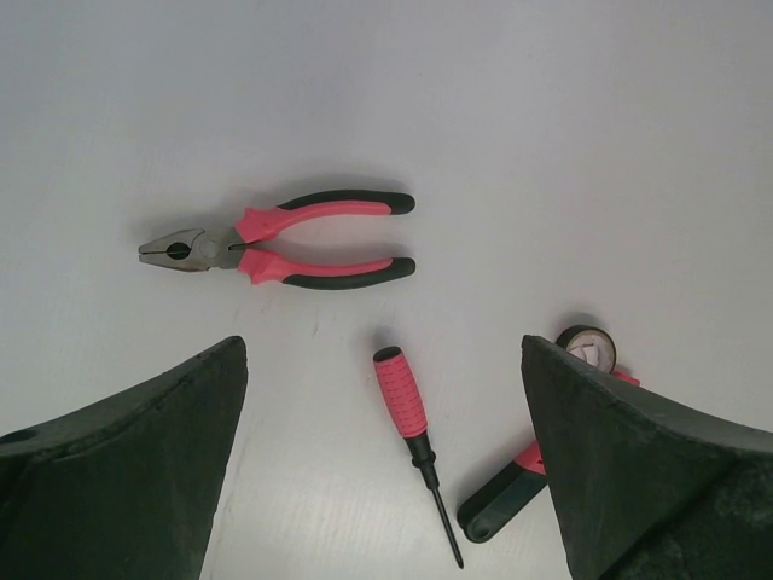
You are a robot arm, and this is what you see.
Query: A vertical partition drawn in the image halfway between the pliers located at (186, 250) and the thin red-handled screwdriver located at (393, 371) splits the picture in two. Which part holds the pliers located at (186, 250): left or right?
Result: Left
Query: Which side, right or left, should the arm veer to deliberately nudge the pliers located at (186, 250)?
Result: Left
